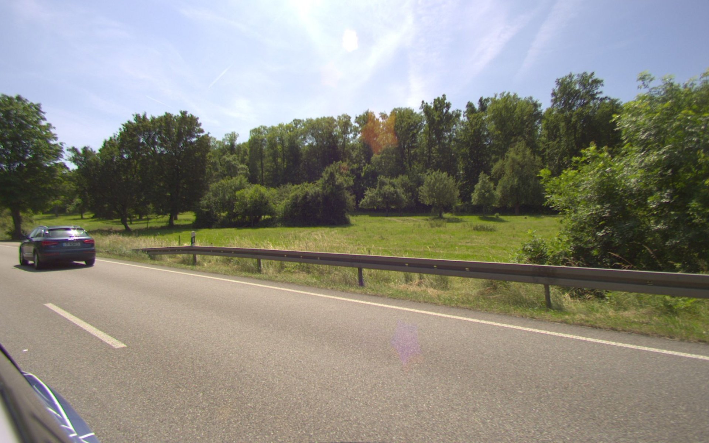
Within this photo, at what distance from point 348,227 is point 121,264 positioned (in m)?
34.2

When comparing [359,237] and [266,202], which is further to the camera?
[266,202]

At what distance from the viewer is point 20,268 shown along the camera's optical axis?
14188mm

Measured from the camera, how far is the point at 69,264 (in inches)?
459

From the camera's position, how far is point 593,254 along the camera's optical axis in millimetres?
8782

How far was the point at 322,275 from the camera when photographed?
437 inches

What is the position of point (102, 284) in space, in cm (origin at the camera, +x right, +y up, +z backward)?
(-655, -165, -979)

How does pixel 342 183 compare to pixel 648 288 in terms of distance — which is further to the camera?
pixel 342 183

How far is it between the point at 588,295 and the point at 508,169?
6680cm

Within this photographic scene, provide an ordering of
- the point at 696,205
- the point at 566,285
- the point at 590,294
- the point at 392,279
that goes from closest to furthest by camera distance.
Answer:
the point at 566,285 → the point at 696,205 → the point at 590,294 → the point at 392,279

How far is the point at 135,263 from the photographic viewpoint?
15670 mm

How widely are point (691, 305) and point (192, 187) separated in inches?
2394

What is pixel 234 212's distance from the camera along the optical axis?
171 feet

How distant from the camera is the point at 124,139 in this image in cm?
5872

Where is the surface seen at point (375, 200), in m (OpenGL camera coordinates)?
(5.13, 3.74, -71.22)

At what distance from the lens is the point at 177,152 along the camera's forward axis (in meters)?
55.7

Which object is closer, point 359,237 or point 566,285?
point 566,285

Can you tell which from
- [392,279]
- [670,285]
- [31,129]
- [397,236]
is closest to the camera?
[670,285]

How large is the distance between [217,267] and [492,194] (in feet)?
173

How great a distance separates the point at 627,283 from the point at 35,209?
6840 centimetres

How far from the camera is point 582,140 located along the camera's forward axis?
73030mm

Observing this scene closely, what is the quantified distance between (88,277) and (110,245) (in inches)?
62.0

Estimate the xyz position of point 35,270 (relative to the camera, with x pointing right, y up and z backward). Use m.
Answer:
(-11.42, -1.76, -13.42)
